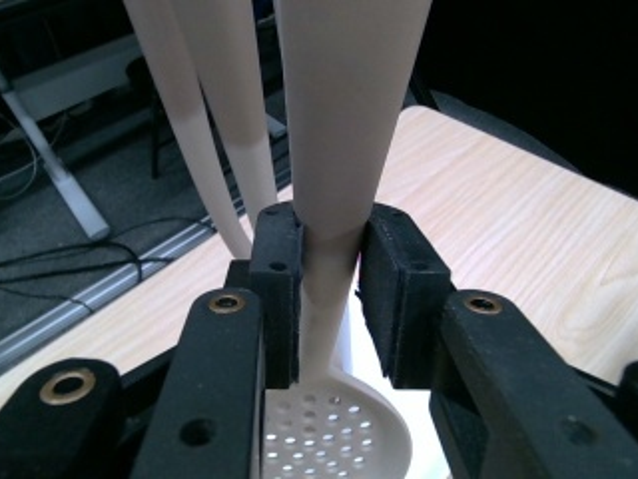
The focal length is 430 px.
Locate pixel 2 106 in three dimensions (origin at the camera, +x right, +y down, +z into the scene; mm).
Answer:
(-1148, -482, 1502)

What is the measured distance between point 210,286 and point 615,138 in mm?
1250

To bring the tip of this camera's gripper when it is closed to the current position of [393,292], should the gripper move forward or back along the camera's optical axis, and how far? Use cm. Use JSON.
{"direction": "back", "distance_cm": 3.0}

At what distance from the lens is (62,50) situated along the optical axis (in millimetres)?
1436

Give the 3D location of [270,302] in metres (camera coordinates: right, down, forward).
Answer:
(-0.009, 0.012, 0.080)

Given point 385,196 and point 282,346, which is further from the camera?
point 385,196

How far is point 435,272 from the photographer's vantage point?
0.080 metres

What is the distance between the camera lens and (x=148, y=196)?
1.486m

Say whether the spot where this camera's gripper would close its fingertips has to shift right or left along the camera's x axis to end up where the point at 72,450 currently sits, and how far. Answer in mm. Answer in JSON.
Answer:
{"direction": "left", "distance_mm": 34}

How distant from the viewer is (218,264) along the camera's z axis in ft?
1.590

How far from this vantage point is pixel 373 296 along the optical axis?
0.318 ft

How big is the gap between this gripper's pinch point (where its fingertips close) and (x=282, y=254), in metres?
0.031

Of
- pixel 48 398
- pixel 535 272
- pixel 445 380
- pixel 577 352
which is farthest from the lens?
pixel 535 272

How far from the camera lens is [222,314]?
2.79 inches

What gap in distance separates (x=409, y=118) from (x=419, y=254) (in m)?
0.609

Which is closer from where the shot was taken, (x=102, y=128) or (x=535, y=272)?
(x=535, y=272)

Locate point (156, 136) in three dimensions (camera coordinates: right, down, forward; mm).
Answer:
(-523, -331, 1364)

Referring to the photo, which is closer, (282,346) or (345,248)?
(282,346)

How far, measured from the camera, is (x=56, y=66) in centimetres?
137.9

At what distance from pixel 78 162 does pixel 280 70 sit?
94.7cm

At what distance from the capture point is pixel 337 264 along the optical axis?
10.9 centimetres

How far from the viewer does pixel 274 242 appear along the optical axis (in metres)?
0.090

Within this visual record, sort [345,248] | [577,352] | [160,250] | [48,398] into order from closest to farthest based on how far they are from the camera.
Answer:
[48,398] → [345,248] → [577,352] → [160,250]

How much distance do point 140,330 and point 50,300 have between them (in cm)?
99.4

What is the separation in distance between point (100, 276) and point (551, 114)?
1.437 meters

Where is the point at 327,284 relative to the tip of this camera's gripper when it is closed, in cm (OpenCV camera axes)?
(-0.3, 0.5, 0.2)

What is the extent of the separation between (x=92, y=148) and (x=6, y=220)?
426 mm
